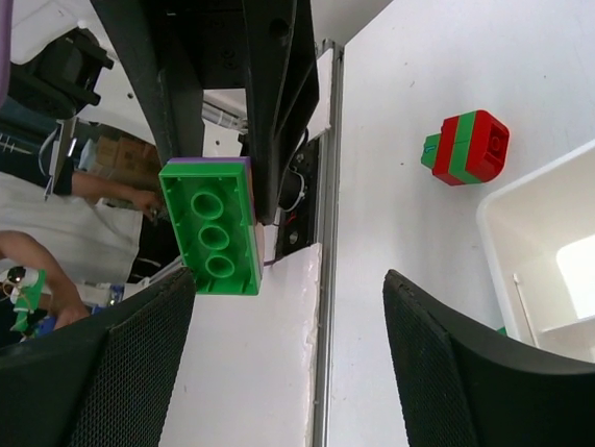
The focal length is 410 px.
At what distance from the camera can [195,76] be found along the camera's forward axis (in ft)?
0.676

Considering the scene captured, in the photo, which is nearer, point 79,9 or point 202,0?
point 202,0

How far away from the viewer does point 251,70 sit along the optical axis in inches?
6.23

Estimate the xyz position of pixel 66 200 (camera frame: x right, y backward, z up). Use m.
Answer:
(-0.768, -1.361, 0.076)

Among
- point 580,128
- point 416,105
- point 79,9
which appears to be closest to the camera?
point 79,9

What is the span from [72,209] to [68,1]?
1.211 metres

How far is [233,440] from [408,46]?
630 millimetres

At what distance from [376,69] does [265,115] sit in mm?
510

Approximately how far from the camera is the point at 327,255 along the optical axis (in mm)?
569

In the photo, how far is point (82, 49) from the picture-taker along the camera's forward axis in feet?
1.427

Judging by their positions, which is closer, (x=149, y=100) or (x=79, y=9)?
(x=149, y=100)

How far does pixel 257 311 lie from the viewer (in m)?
0.674

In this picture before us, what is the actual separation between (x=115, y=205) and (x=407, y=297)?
60.41 inches

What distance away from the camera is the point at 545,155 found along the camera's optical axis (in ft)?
1.156

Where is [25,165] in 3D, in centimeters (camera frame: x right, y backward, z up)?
(-88.1, -133.0, 18.9)

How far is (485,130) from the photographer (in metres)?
0.377

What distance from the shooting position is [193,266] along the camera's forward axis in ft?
0.596

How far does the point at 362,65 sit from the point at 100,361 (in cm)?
65.8

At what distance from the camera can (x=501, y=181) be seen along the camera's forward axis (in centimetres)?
38.0

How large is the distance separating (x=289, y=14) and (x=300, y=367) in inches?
18.39

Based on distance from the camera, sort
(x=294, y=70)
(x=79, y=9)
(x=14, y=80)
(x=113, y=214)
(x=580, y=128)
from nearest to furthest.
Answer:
(x=294, y=70) → (x=79, y=9) → (x=580, y=128) → (x=14, y=80) → (x=113, y=214)

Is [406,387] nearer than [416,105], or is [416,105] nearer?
[406,387]

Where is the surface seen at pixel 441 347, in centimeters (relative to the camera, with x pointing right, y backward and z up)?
(3.0, -8.4, -2.6)
